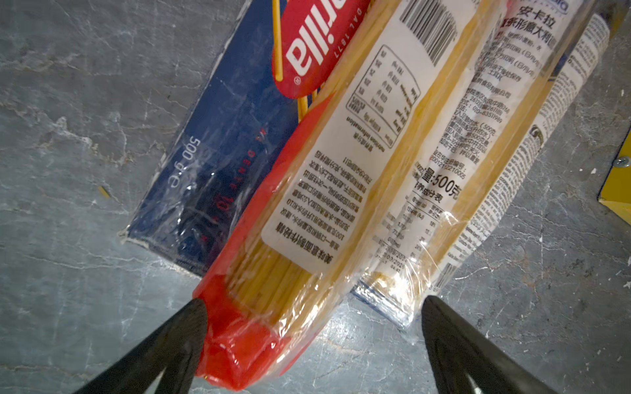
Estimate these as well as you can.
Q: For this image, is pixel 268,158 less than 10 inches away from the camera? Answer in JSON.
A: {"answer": true}
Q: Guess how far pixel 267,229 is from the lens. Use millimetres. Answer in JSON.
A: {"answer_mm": 93}
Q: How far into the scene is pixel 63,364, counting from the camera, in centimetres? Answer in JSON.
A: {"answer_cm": 13.0}
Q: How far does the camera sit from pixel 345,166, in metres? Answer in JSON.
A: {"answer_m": 0.096}
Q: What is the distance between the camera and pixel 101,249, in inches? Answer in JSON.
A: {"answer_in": 5.0}
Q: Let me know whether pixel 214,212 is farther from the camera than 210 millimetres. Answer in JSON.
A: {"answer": false}
